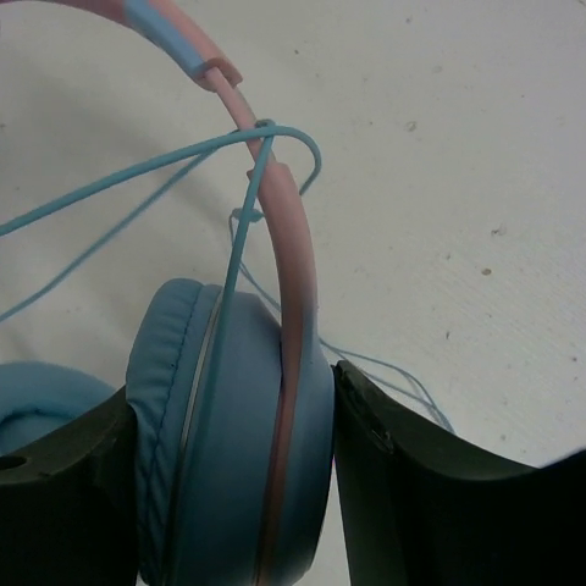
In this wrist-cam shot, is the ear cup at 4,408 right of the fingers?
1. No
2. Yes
1. No

